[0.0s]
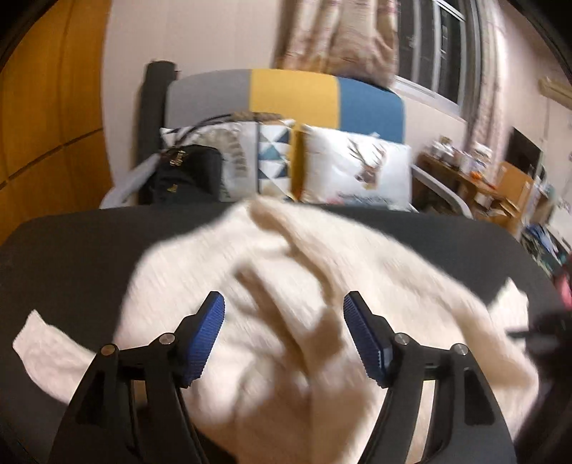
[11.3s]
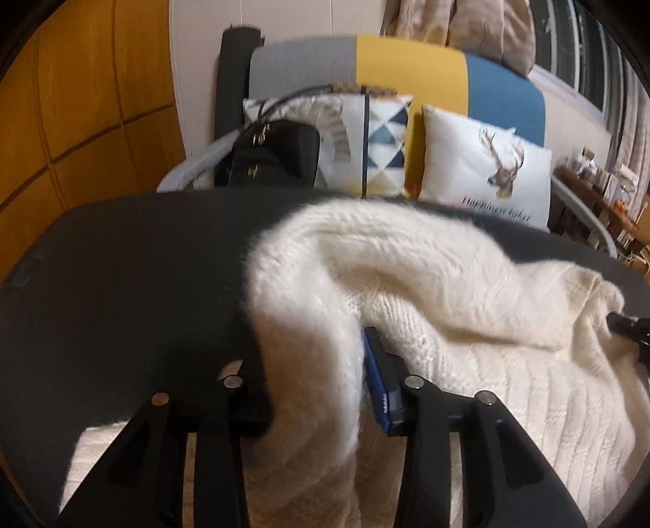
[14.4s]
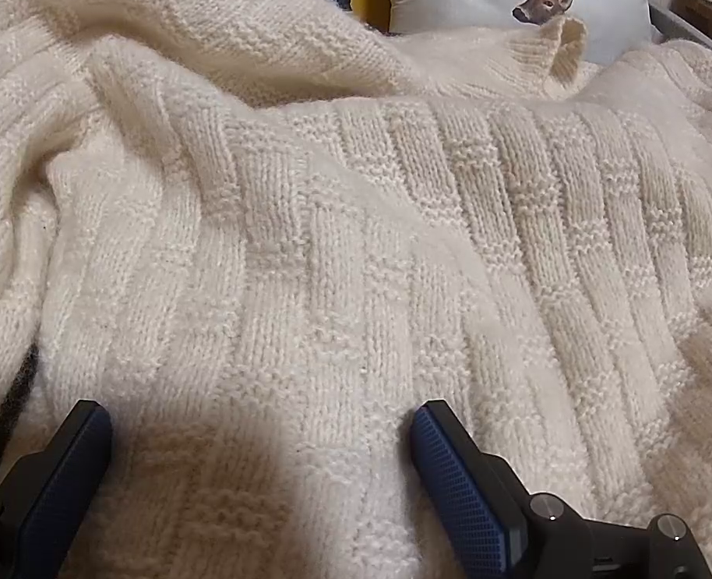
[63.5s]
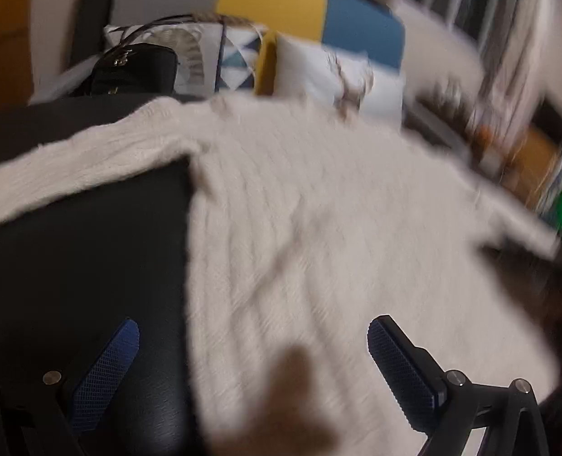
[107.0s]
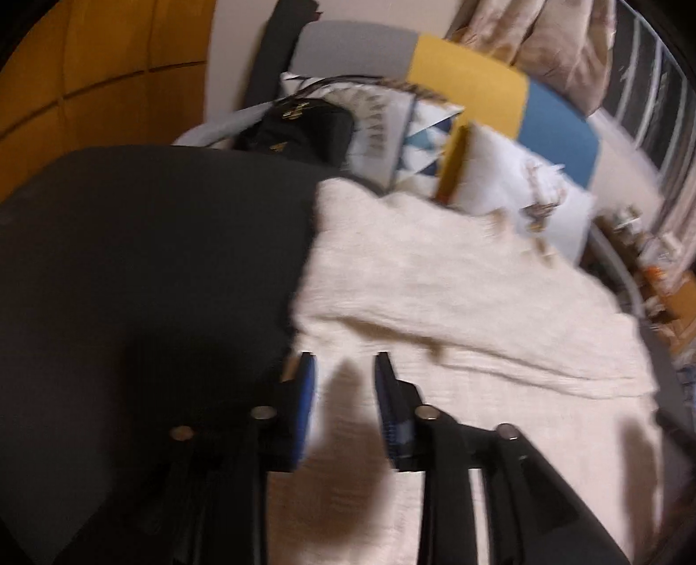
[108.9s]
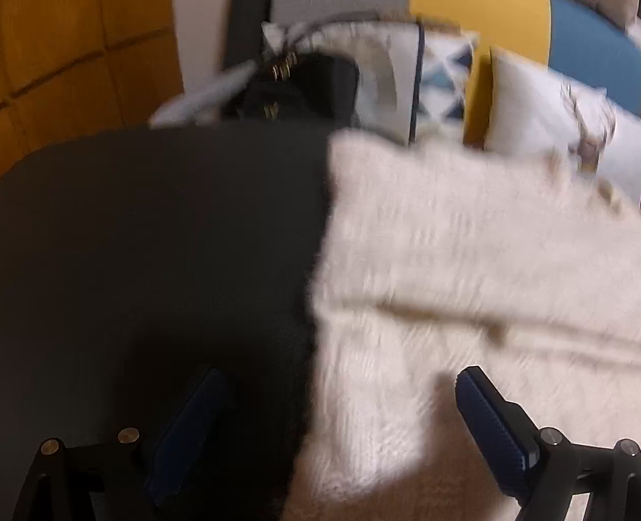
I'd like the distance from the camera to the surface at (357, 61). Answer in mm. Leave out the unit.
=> 585
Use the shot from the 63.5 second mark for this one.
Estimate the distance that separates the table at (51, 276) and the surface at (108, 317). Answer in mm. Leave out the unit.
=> 54
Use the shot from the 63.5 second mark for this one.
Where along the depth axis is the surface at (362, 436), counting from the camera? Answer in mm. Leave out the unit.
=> 118
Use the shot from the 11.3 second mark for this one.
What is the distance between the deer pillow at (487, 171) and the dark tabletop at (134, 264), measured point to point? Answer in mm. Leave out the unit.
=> 810
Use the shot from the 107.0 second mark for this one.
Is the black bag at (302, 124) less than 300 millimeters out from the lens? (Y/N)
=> N
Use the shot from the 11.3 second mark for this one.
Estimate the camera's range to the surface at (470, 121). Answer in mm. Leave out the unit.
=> 548
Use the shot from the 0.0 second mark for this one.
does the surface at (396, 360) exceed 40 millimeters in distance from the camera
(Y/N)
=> Y
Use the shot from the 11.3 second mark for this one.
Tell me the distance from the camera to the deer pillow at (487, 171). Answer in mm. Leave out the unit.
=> 559
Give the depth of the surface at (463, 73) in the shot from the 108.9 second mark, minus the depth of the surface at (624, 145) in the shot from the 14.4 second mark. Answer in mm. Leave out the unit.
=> 393
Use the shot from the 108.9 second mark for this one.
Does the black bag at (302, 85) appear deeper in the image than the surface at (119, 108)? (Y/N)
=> N
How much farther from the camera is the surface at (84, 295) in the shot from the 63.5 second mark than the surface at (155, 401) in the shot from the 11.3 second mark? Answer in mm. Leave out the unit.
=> 73
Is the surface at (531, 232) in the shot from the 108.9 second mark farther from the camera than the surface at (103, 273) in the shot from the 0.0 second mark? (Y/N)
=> N
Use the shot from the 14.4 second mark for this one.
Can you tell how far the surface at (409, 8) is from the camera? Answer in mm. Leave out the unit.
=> 650
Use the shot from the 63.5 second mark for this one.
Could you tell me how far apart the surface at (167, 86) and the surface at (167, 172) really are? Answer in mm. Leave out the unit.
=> 521
